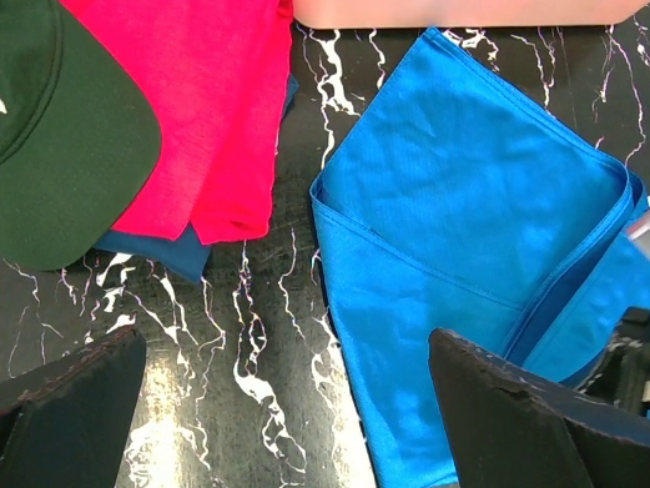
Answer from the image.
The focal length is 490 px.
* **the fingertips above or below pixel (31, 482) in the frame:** above
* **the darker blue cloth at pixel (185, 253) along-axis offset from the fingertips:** 0.14 meters
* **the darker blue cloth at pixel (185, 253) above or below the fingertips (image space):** above
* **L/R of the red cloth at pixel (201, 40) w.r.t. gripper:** left
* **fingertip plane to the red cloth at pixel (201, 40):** 0.25 meters
